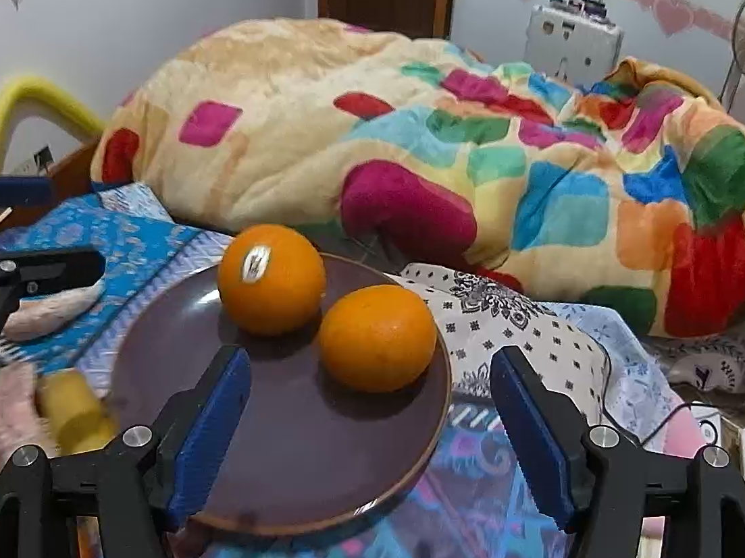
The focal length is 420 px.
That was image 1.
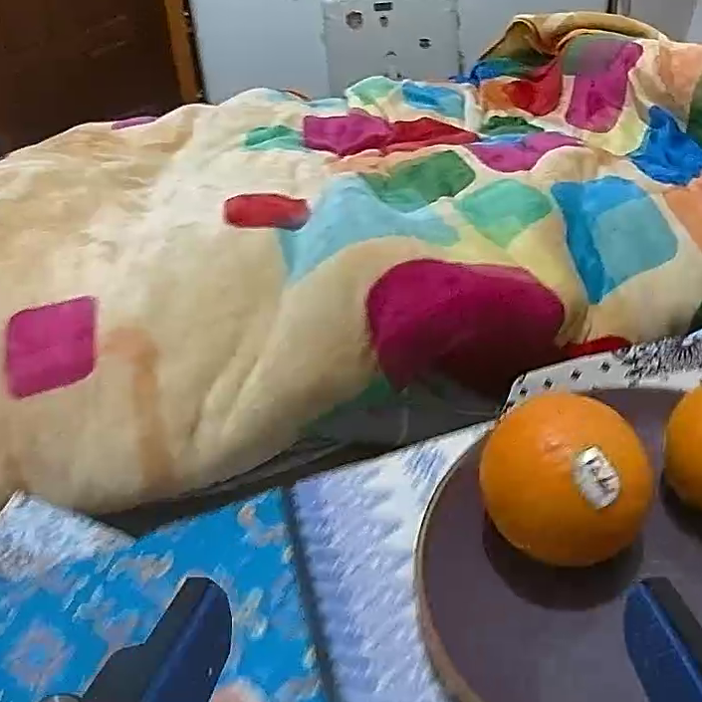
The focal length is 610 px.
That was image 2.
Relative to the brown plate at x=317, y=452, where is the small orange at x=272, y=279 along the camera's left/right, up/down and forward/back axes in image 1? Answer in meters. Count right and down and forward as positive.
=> (-0.029, -0.088, +0.038)
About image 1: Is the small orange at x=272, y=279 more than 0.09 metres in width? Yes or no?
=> No
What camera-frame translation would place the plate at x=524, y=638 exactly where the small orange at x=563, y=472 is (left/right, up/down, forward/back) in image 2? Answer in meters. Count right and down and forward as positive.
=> (+0.011, -0.063, -0.009)
